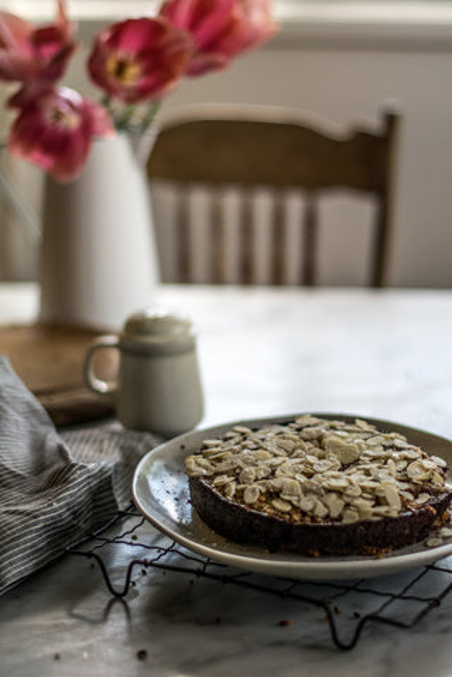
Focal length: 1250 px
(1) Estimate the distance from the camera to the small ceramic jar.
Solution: Approximately 1.13 meters.
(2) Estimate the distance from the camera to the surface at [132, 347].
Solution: Approximately 1.13 meters.
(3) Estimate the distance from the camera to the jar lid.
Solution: Approximately 1.13 meters.
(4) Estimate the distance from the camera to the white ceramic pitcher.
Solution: Approximately 1.42 meters.
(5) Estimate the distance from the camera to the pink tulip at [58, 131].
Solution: Approximately 1.24 meters.
